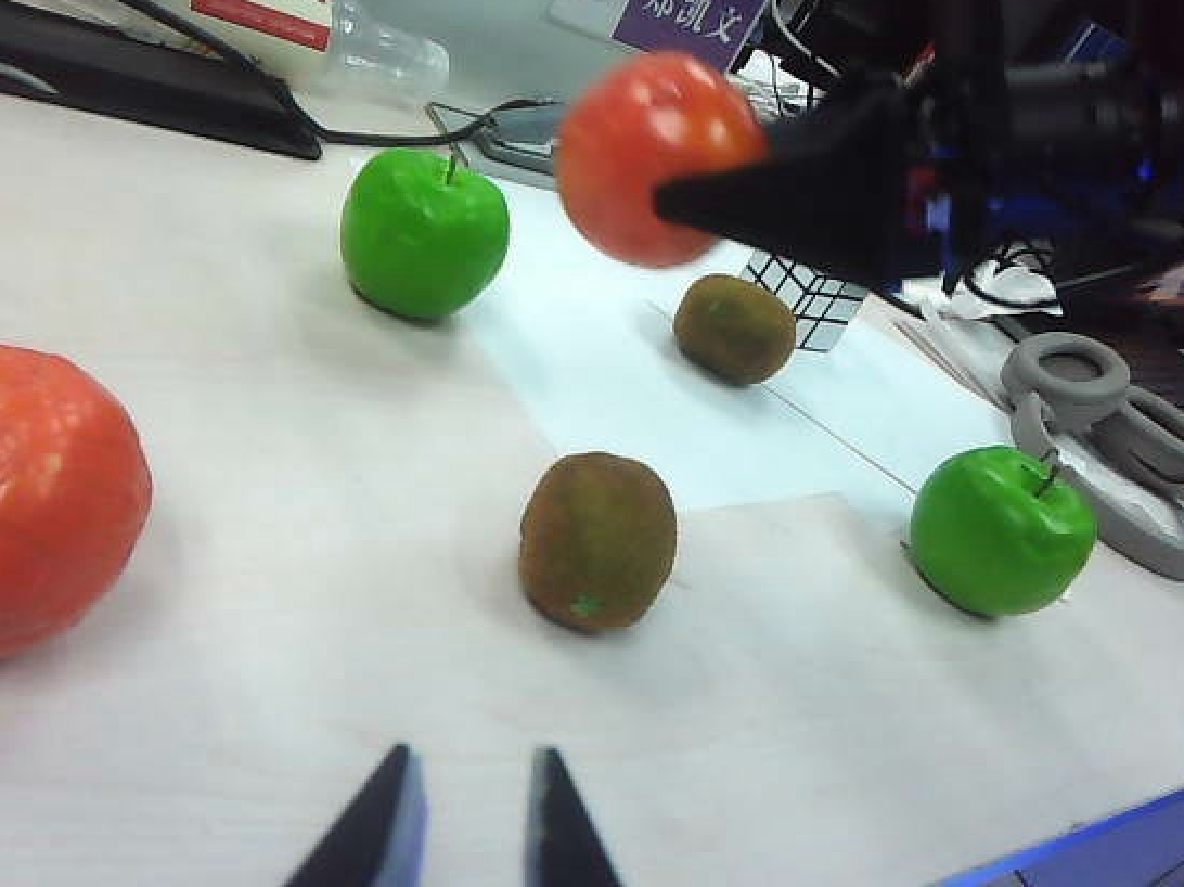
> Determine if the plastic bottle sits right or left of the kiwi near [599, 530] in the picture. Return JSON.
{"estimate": "left"}
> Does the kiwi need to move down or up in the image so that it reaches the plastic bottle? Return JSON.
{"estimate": "up"}
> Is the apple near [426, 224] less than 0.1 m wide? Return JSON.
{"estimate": true}
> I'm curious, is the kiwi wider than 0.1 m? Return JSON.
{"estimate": false}
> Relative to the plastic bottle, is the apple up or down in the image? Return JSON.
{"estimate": "down"}
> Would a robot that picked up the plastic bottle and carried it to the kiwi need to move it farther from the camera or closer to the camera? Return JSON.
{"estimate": "closer"}
